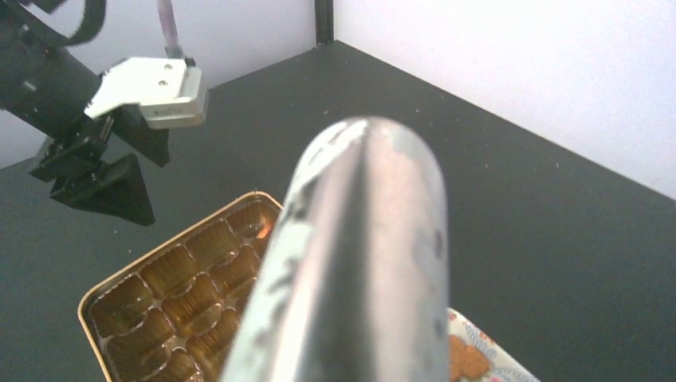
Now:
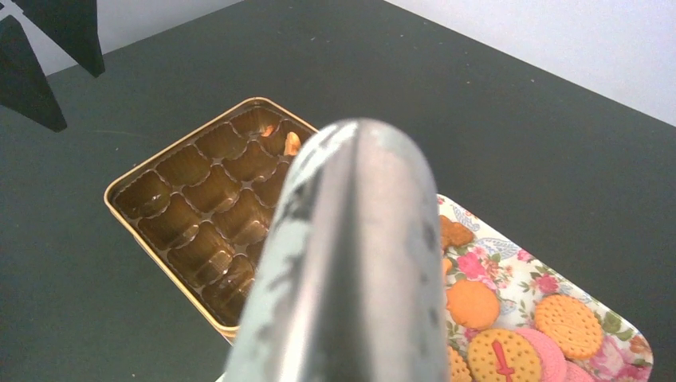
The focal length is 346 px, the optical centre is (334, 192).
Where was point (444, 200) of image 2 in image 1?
[456, 317]
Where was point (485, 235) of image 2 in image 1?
[502, 364]
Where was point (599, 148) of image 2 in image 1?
[640, 252]
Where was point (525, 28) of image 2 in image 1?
[549, 107]
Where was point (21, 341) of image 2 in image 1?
out of view
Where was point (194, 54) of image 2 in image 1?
[204, 128]
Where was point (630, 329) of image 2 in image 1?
out of view
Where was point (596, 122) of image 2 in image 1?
[634, 218]
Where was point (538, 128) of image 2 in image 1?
[566, 224]
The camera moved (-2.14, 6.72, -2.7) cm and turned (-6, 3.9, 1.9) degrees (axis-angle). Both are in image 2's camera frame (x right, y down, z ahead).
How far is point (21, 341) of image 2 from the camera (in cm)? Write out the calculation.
In image 1: out of view, so can't triangulate
Depth ≈ 26.9 cm
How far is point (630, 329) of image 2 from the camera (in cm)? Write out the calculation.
In image 1: out of view, so can't triangulate
Depth ≈ 26.7 cm
